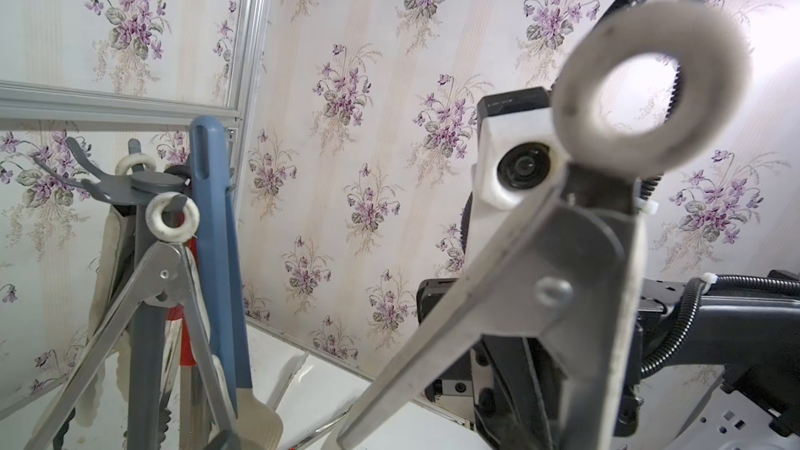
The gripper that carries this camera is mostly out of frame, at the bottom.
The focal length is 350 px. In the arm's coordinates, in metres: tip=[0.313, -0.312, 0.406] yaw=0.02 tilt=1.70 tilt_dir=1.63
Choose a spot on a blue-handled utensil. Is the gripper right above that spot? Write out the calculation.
Blue-handled utensil: pixel (213, 241)
Where the gripper would land: below the picture
Offset right in the picture ~ -0.092 m
Offset up in the picture ~ 0.111 m
Picture right, in the arm's axes = (cos(yaw), sin(yaw)) = (cos(0.02), sin(0.02)) = (1.000, 0.020)
Picture up, in the arm's axes = (-sin(yaw), cos(yaw)) = (-0.020, 1.000)
Move = offset right * picture right + offset up * picture up = -0.092 * (1.000, 0.020) + 0.111 * (-0.020, 1.000) = (-0.094, 0.109) m
Goal = tip + move = (0.313, -0.312) + (-0.094, 0.109) = (0.219, -0.203) m
Length of the move = sqrt((-0.094)**2 + 0.109**2) = 0.144 m
Lined up (within 0.02 m)? 0.144 >= 0.02, so no
